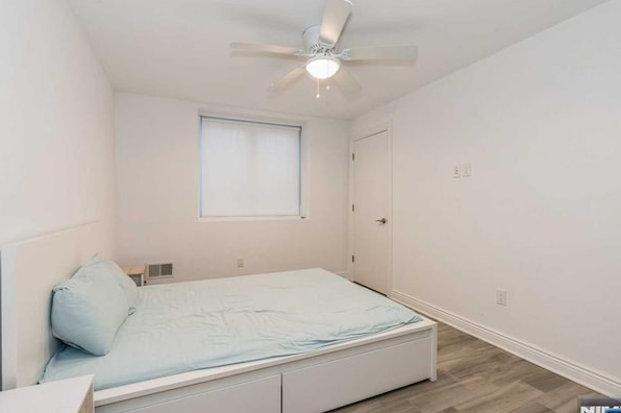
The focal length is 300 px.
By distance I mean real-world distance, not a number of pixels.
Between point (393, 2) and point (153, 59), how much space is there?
6.34 feet

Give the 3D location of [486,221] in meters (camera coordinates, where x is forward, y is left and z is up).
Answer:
(2.49, -1.46, -0.13)

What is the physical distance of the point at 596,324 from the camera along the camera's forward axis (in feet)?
6.08

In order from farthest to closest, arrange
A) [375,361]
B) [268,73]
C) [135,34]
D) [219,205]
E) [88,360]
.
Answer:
[219,205] → [268,73] → [135,34] → [375,361] → [88,360]

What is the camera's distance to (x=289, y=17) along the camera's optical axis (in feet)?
6.22

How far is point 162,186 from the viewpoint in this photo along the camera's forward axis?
11.2ft

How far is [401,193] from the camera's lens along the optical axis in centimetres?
340

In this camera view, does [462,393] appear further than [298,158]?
No

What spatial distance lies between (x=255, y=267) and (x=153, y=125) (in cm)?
204

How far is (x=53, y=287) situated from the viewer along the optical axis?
143 cm

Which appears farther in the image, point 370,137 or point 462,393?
point 370,137

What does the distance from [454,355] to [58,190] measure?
9.25 ft

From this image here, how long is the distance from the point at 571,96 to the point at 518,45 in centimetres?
57

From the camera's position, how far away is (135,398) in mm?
1281

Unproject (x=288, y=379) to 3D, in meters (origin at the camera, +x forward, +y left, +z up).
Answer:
(1.56, 0.12, -0.89)

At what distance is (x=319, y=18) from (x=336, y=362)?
2.07m

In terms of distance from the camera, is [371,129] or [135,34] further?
[371,129]

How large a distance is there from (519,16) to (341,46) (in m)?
1.15

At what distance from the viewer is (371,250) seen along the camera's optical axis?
3905 millimetres

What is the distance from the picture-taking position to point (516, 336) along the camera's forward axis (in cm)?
228

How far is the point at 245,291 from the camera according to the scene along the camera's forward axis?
243cm

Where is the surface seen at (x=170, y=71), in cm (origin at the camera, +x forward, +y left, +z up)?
(270, 127, 122)

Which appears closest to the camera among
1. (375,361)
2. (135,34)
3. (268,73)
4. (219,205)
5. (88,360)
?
(88,360)
